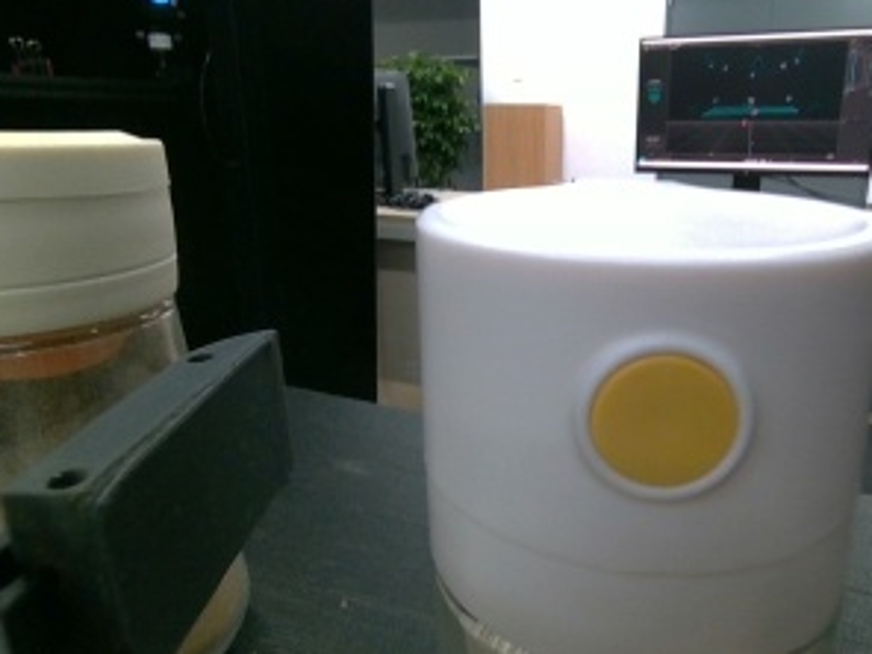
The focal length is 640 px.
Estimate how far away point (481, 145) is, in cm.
449.0
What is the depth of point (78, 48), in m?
1.21
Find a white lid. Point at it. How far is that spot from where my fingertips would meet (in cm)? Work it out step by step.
Where the fingertips would meet: pixel (585, 360), depth: about 11.2 cm
White lid: pixel (42, 231), depth: about 11.8 cm
Forward = object depth - fingertip depth = 11.8 - 11.2 = 0.6 cm
Right of the fingertips: about -10.0 cm
Down from the fingertips: about -2.3 cm
Straight-line distance = sqrt(forward^2 + right^2 + down^2) = sqrt(0.6^2 + (-10.0)^2 + (-2.3)^2) = 10.3 cm
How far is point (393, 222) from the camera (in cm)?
169.6
